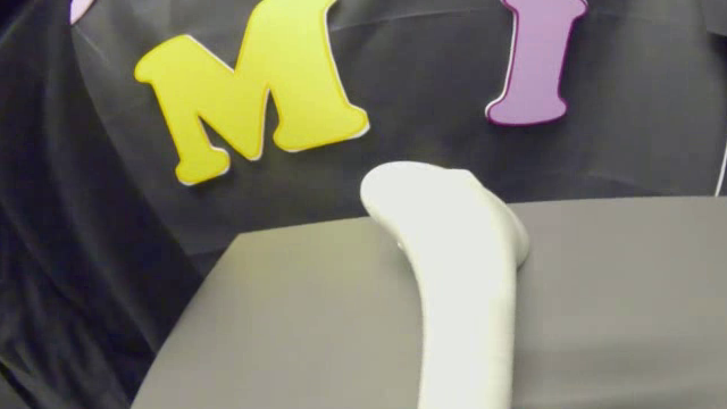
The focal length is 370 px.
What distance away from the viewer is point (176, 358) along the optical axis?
0.249 meters

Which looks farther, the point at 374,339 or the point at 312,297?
the point at 312,297

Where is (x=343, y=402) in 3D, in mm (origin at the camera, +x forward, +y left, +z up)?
(178, 17, -122)

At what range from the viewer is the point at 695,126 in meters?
0.501

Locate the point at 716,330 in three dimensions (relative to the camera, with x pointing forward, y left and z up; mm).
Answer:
(142, -218, -78)

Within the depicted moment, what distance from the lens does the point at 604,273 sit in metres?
0.222

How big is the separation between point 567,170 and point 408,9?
1.453 ft

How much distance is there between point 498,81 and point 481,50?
0.223 feet

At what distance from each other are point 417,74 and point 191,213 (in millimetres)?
497

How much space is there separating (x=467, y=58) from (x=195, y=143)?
0.475 metres

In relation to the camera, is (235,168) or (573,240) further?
(235,168)

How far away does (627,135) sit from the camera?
562 millimetres

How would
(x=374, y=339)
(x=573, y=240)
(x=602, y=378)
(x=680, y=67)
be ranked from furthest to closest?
(x=680, y=67) → (x=573, y=240) → (x=374, y=339) → (x=602, y=378)

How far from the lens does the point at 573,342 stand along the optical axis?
17.4 centimetres

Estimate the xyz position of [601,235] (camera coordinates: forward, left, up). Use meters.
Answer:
(0.265, -0.196, -0.022)

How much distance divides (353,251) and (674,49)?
68.2 centimetres

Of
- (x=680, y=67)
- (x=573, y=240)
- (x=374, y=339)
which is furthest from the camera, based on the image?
(x=680, y=67)

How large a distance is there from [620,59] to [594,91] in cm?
9.1

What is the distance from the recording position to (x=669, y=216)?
27.1 centimetres

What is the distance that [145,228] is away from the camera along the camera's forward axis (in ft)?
0.935

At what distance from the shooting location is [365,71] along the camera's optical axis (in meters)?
0.567

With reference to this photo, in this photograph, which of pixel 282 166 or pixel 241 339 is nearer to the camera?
pixel 241 339

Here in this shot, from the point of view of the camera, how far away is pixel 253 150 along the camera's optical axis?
0.622 m
